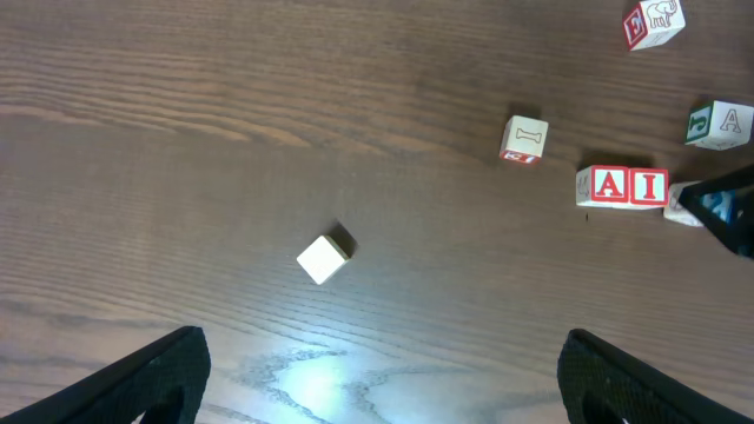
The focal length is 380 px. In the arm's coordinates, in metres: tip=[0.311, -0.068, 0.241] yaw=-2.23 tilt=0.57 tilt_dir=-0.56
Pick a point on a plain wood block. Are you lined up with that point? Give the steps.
Plain wood block: pixel (524, 136)
Going straight down, the gripper lands at: (396, 280)
Error right in the image ≈ 0.106 m
Error up in the image ≈ 0.120 m
Image right, in the arm's axes = (cos(yaw), sin(yaw)) = (cos(-2.23), sin(-2.23)) = (-0.612, -0.790)
Image up, in the arm's axes = (-sin(yaw), cos(yaw)) = (0.790, -0.612)
Move = error right · image right + error up · image up = 0.106 · (-0.612, -0.790) + 0.120 · (0.790, -0.612) = (0.030, -0.157) m
New position = tip + move = (0.311, -0.068) + (0.030, -0.157) = (0.341, -0.225) m
Length of the move = √(0.030² + (-0.157)²) = 0.160 m
Lined up (within 0.02 m)? 0.160 ≥ 0.02, so no
